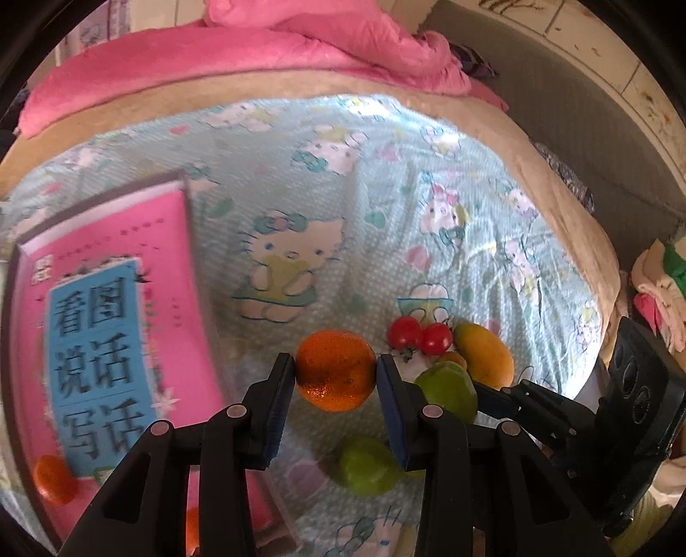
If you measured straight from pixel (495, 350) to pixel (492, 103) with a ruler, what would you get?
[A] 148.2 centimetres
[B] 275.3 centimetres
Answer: A
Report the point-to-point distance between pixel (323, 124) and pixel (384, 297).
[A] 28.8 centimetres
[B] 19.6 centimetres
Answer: A
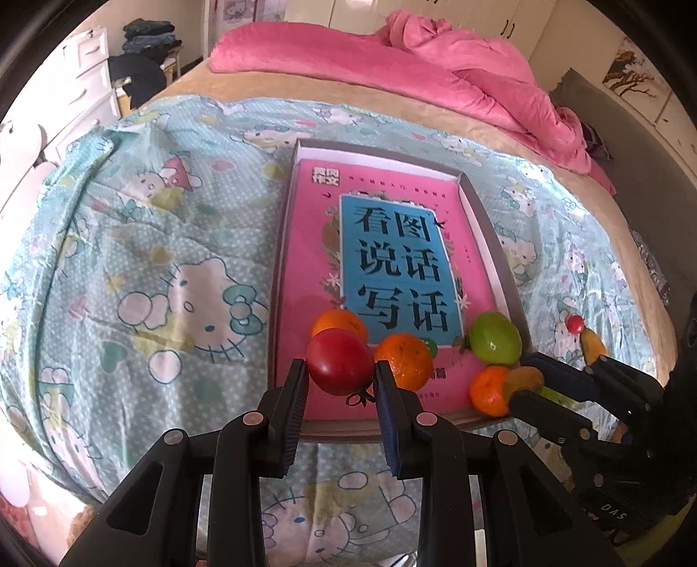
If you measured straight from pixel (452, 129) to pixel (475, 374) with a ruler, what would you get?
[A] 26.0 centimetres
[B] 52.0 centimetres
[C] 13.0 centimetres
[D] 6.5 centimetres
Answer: B
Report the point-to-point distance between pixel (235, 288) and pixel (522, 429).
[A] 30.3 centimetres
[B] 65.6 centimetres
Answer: A
